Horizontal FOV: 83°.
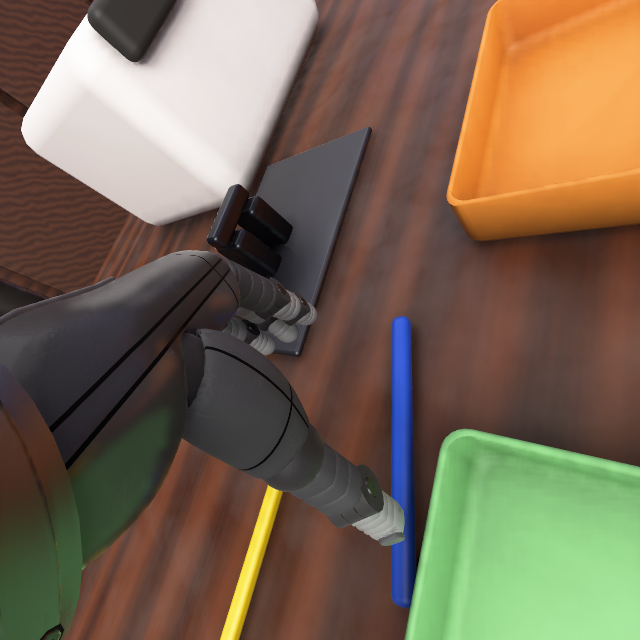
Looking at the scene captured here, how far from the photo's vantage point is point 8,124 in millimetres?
1254

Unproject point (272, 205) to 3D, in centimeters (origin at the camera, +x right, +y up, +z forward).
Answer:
(-4.5, 10.7, 33.7)

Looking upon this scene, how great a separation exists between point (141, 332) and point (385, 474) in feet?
0.480

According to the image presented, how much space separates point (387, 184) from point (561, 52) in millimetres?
120

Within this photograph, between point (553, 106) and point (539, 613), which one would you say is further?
point (553, 106)

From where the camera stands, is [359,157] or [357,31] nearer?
[359,157]

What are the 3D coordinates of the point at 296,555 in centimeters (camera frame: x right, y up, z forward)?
(-1.2, -12.2, 18.6)

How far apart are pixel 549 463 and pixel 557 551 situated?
29mm

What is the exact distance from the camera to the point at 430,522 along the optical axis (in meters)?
0.122

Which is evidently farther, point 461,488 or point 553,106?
point 553,106

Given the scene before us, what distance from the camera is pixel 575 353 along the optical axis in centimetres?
14.7

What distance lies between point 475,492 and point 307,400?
107 millimetres

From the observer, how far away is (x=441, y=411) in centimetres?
17.0

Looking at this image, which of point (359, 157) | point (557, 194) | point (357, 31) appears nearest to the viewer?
point (557, 194)

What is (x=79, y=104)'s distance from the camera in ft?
0.975

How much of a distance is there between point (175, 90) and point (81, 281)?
4.578 feet

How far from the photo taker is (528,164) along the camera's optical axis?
0.192 metres

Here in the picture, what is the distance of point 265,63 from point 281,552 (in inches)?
17.31

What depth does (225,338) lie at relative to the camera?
3.17 inches

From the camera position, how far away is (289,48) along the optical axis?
40.5 centimetres

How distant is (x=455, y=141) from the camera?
0.236 meters

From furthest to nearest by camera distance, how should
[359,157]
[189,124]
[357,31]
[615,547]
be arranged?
[357,31], [189,124], [359,157], [615,547]

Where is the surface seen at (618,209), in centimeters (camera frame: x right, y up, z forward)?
(12.0, 4.4, 14.4)
